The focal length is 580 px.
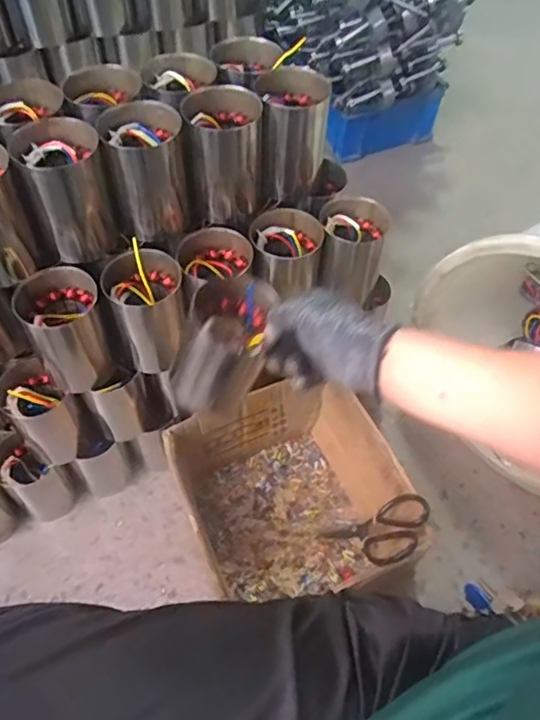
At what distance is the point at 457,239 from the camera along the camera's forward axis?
1434mm

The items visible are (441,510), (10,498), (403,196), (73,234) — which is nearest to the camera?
(73,234)

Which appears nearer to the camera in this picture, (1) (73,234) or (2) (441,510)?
(1) (73,234)

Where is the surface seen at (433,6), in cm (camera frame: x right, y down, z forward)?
(32.5, -70.4, 115.2)

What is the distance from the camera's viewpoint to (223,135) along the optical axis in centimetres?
65.9

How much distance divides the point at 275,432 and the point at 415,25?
2.869 feet

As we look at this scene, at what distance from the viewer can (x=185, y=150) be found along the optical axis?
66.2cm

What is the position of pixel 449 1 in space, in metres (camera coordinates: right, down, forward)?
(0.356, -0.710, 1.147)

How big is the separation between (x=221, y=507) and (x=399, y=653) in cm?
52.3

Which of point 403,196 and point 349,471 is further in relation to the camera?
point 403,196

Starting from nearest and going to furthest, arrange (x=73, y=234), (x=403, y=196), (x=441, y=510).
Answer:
(x=73, y=234), (x=441, y=510), (x=403, y=196)

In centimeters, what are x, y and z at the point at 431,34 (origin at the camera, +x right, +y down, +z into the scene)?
(33.7, -67.9, 120.5)

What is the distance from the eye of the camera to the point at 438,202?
4.712ft

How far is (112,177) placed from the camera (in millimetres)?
648

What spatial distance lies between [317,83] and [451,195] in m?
0.808

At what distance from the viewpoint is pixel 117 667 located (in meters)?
0.384

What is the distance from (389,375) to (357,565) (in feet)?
1.535

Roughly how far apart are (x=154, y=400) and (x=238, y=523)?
0.764 feet

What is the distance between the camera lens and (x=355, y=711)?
0.379 metres

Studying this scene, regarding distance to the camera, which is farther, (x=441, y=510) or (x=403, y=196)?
(x=403, y=196)

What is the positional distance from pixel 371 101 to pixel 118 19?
0.578 metres

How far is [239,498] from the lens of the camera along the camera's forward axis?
91.6 cm

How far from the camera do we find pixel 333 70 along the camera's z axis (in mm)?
1368
